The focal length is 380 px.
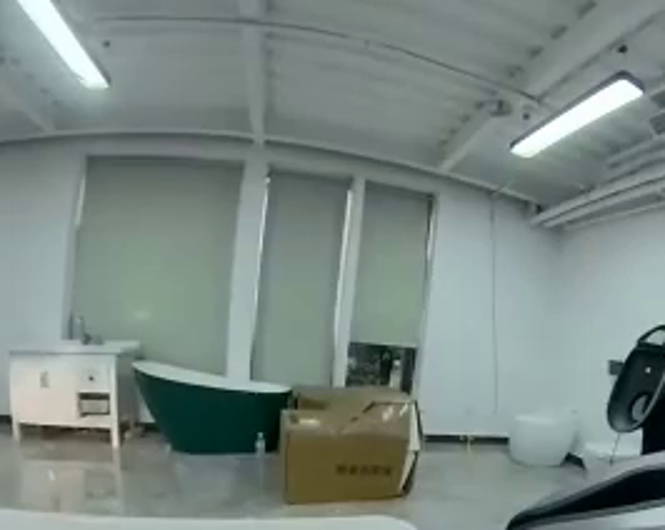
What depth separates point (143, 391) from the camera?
2.812 m

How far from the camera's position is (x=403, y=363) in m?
3.802

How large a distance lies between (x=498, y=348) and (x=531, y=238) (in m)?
1.343

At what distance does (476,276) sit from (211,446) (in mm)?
3111

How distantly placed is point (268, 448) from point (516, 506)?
208.3cm

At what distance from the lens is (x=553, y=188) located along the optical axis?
3.834m

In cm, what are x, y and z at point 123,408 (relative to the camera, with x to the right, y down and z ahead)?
(-190.3, 114.2, 307.3)

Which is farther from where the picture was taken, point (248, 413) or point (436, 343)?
point (436, 343)

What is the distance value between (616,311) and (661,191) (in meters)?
1.211

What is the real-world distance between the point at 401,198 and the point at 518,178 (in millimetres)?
1252

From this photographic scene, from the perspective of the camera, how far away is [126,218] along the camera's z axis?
3765 mm

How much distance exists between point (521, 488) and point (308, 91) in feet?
12.167

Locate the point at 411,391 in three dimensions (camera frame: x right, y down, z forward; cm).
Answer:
(80.9, 129.0, 372.3)

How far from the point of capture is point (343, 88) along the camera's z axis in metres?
3.204

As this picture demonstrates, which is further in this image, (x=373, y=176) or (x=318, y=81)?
(x=373, y=176)

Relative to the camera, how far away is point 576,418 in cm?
301.0

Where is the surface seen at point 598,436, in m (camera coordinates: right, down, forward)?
(2.616, 1.527, 2.853)

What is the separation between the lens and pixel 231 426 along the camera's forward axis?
9.341ft

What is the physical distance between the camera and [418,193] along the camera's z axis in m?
4.099

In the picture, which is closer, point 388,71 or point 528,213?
point 388,71

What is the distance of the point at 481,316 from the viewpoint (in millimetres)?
3889
